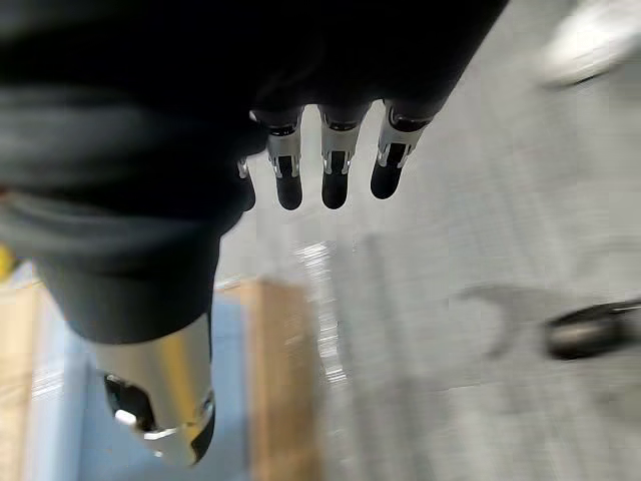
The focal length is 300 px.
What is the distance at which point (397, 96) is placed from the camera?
77 mm

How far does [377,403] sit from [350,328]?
141mm

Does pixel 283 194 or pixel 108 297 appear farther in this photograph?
pixel 283 194

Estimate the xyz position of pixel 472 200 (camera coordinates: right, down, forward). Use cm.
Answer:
(27.1, -8.6, 51.4)

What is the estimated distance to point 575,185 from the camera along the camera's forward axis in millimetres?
436

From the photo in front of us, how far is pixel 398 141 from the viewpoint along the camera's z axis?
5.26 inches

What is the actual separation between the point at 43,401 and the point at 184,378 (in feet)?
1.03

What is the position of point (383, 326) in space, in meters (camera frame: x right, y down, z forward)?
(0.133, 0.140, 0.570)

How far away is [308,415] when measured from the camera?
0.57 meters

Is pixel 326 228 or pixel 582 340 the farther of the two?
pixel 326 228

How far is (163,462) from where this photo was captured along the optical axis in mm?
368

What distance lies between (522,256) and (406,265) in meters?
0.18

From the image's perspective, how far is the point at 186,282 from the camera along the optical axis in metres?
0.07

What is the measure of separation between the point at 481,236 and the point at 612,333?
0.20m

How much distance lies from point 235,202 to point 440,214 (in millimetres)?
539

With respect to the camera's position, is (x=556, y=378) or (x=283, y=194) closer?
(x=283, y=194)

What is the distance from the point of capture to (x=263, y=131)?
65 mm

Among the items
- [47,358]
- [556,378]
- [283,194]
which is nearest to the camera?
[283,194]

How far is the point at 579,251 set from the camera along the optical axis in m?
0.42

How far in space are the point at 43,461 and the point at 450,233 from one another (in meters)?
0.59

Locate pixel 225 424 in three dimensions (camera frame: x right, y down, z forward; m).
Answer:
(-0.128, 0.257, 0.454)

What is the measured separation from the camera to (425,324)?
0.53m

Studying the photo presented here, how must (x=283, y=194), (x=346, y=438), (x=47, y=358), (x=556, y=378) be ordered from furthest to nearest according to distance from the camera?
(x=346, y=438) > (x=556, y=378) > (x=47, y=358) > (x=283, y=194)
